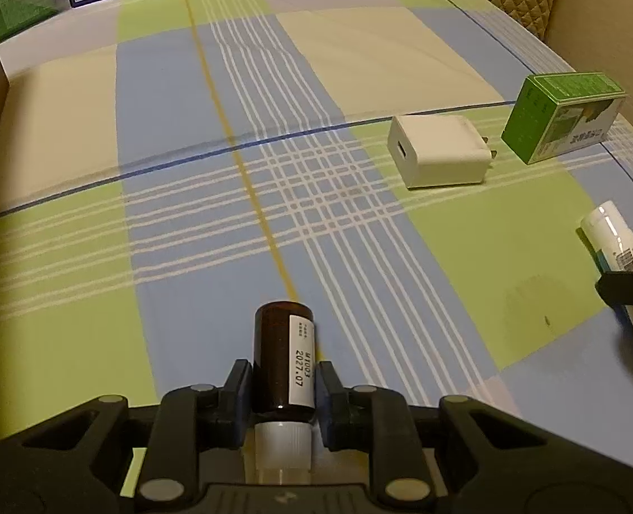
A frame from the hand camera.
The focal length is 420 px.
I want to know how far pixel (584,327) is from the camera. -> 19.6 centimetres
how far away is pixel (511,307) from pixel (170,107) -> 24.3 centimetres
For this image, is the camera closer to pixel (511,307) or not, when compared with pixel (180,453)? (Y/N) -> N
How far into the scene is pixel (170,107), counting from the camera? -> 26.0 centimetres
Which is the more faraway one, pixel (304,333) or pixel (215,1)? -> pixel (215,1)
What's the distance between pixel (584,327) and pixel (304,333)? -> 16.0 centimetres
